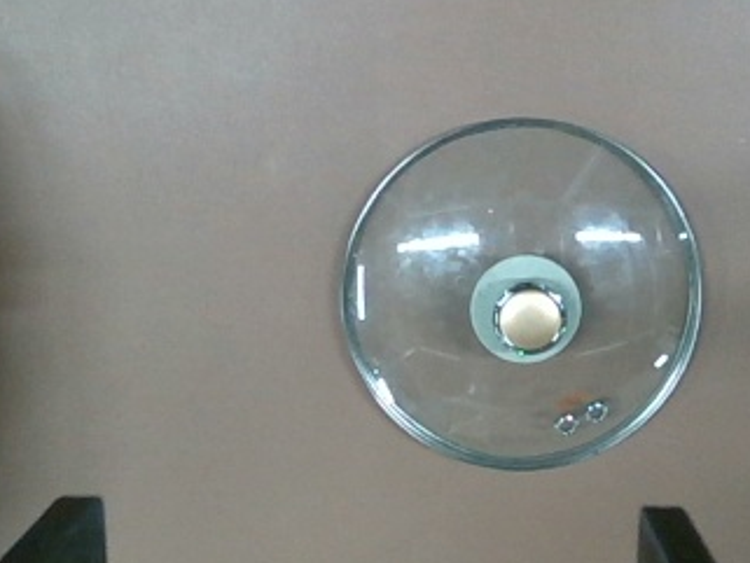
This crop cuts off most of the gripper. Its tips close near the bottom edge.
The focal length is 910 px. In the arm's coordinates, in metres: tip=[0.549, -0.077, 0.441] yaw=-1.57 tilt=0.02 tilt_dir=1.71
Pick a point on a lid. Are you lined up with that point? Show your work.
Lid: pixel (524, 274)
Spot straight below the gripper: (428, 246)
Offset right in the picture ≈ 0.060 m
Offset up in the picture ≈ -0.013 m
Picture right, in the arm's axes = (cos(yaw), sin(yaw)) = (cos(-1.57), sin(-1.57)) = (0.001, -1.000)
Picture up, in the arm's axes = (-sin(yaw), cos(yaw)) = (1.000, 0.001)
Move = offset right * picture right + offset up * picture up = 0.060 * (0.001, -1.000) + (-0.013) * (1.000, 0.001) = (-0.013, -0.060) m
Goal = tip + move = (0.549, -0.077) + (-0.013, -0.060) = (0.536, -0.137) m
Length of the move = sqrt((-0.013)^2 + (-0.060)^2) = 0.061 m
Lined up (within 0.02 m)? 0.061 >= 0.02, so no
